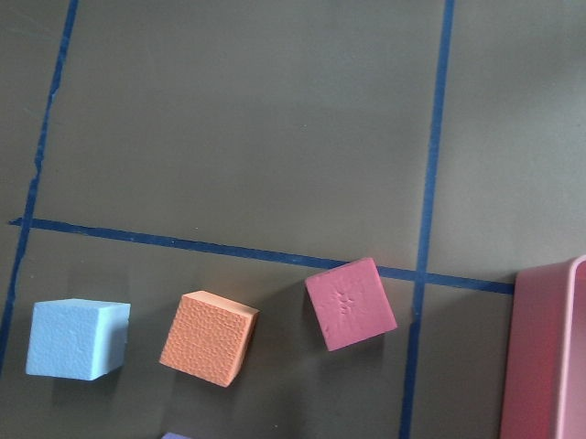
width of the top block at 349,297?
5.9 centimetres or so.

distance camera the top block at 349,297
I'd estimate 35.2 centimetres.

